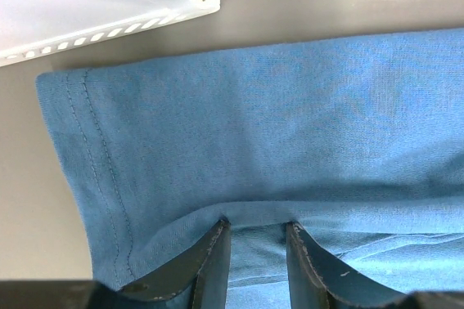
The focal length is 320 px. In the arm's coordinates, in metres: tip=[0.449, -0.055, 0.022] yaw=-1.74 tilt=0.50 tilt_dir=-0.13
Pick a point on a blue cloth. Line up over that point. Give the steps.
Blue cloth: pixel (373, 141)
Where the gripper would land: (256, 228)
Error right in the picture: about 0.047 m
Error up in the picture: about 0.042 m
Picture right, in the arm's axes = (cos(yaw), sin(yaw)) = (cos(-1.74), sin(-1.74)) = (-0.168, -0.986)
Picture up, in the arm's axes = (-sin(yaw), cos(yaw)) = (0.986, -0.168)
Move = error right * picture right + error up * picture up = 0.047 * (-0.168, -0.986) + 0.042 * (0.986, -0.168) = (0.034, -0.053) m
New position = tip + move = (0.449, -0.055) + (0.034, -0.053) = (0.483, -0.108) m
Distance to move = sqrt(0.034^2 + (-0.053)^2) = 0.063 m
Lined up to begin with (within 0.02 m)? 0.063 >= 0.02, so no
